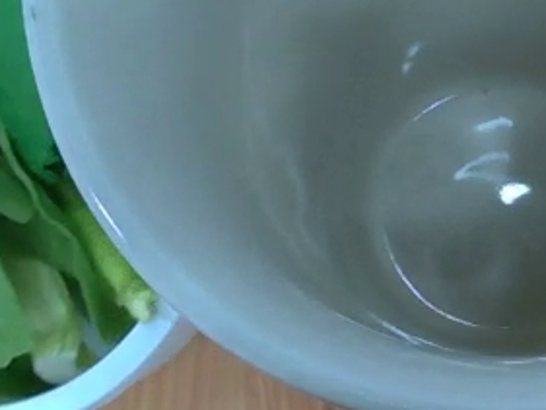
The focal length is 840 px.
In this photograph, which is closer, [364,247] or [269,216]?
[269,216]

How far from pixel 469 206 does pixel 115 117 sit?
0.290 feet

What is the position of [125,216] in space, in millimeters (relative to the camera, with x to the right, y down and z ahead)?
(-13, 1, 84)

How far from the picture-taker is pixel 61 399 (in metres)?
0.24

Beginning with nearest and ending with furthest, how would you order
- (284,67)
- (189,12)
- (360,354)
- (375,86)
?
(360,354)
(189,12)
(284,67)
(375,86)

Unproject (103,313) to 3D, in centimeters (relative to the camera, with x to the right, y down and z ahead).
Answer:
(-4.6, 3.2, 25.7)

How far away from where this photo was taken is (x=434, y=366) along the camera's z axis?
0.08 m

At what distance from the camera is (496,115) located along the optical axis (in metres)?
0.16

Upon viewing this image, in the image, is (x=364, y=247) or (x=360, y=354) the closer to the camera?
(x=360, y=354)

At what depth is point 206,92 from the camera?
115 mm

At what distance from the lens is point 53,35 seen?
0.295 ft

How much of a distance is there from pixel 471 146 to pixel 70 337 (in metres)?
0.15

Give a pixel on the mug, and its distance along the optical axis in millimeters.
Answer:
(498, 113), 162 millimeters

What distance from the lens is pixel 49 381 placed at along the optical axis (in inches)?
10.71

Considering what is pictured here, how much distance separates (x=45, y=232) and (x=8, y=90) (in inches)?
1.72

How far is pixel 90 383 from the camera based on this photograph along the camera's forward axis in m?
0.24

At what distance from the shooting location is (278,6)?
129mm
